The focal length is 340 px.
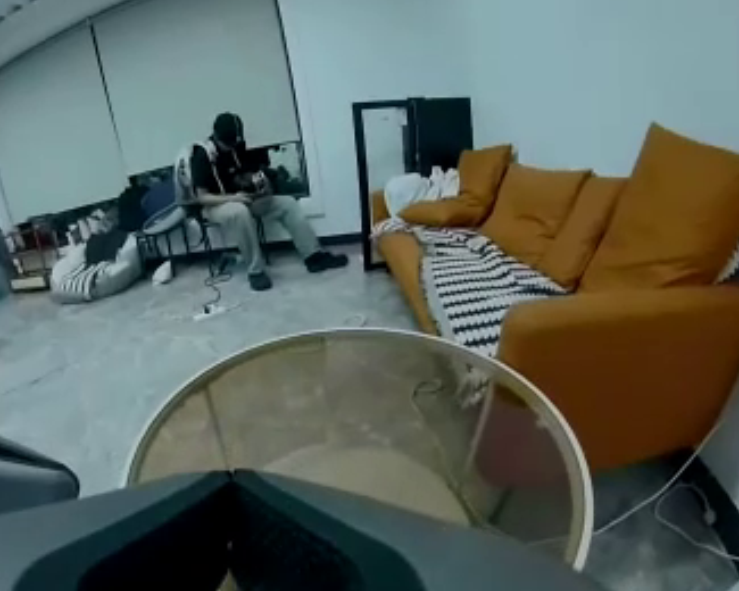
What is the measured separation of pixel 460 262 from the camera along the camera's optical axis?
3.985ft

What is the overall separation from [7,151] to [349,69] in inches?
137.98

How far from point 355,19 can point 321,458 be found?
277.0cm

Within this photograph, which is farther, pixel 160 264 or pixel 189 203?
pixel 160 264

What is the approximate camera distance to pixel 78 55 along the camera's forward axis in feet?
6.41

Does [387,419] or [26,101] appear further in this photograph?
[26,101]

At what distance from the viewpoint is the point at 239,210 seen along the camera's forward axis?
191.4 cm

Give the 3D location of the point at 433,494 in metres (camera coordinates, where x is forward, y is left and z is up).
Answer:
(0.600, -0.134, -0.351)

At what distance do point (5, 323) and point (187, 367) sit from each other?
199.9 cm

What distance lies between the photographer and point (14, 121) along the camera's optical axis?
1975 mm

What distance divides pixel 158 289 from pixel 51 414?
1376mm

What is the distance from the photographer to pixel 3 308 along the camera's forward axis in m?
1.91

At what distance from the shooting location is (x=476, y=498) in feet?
1.79

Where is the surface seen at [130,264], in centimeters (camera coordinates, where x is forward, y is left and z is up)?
(222.1, 182.8, 26.1)

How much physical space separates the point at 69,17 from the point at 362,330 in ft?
11.88

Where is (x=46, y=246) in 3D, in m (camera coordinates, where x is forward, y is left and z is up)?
(2.366, 3.129, 0.542)

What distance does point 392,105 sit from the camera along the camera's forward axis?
6.090 feet

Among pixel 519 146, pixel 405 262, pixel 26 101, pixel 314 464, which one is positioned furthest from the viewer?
pixel 26 101

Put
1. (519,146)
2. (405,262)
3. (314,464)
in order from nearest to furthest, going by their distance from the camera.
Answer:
(314,464), (405,262), (519,146)

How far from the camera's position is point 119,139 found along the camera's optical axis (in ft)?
7.68

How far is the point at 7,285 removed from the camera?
87.51 inches

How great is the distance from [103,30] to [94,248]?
204.9 cm
